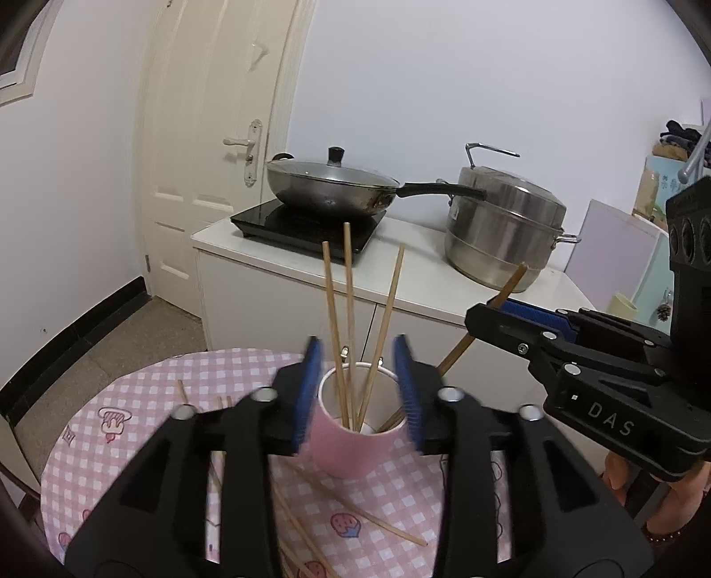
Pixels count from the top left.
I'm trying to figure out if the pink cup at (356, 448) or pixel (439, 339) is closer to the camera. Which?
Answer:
It's the pink cup at (356, 448).
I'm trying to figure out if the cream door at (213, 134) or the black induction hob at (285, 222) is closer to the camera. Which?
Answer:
It's the black induction hob.
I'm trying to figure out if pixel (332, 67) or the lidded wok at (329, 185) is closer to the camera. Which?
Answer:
It's the lidded wok at (329, 185).
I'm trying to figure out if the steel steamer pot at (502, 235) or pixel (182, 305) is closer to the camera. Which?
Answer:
It's the steel steamer pot at (502, 235).
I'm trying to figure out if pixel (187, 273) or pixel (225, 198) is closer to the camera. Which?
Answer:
It's pixel (225, 198).
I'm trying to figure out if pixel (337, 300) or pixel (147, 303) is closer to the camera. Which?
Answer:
It's pixel (337, 300).
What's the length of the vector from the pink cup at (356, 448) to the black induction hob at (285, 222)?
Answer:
Somewhere around 449mm.
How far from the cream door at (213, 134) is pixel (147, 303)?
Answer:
Just about 1113mm.
